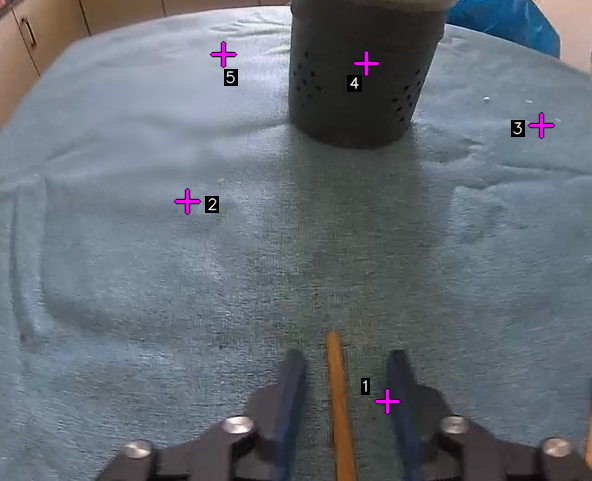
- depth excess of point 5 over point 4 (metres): 0.104
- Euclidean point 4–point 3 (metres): 0.177
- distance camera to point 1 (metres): 0.116
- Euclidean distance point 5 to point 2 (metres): 0.147
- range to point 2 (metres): 0.164
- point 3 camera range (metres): 0.207
